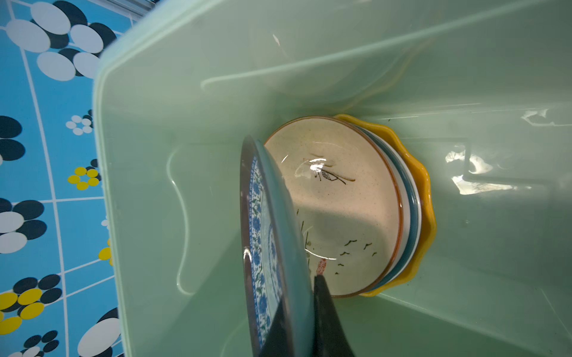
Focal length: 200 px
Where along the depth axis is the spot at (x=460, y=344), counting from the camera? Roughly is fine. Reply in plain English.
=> Close to 198 mm.
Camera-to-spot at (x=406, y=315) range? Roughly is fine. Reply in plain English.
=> Somewhere near 218 mm.
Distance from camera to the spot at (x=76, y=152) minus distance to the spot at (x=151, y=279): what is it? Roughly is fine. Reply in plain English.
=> 245 mm farther.
